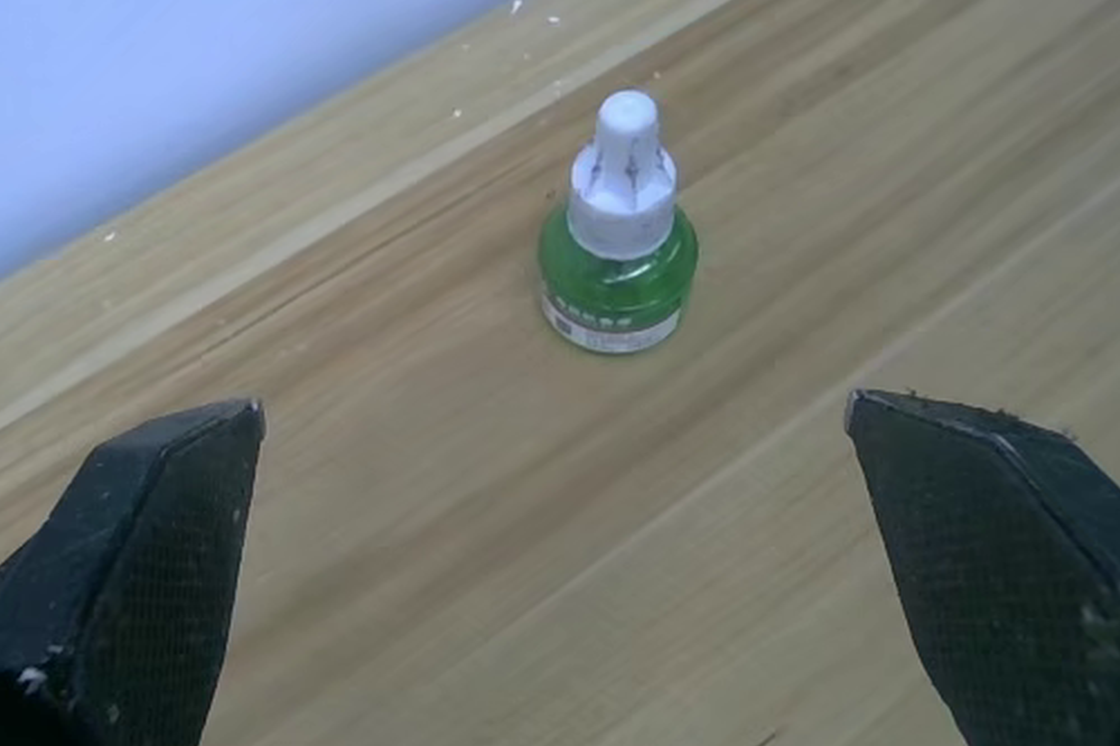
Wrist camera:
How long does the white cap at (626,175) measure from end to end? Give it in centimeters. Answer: 4.4
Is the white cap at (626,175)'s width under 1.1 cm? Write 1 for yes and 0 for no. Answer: 0
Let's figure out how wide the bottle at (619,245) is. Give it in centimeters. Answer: 3.9
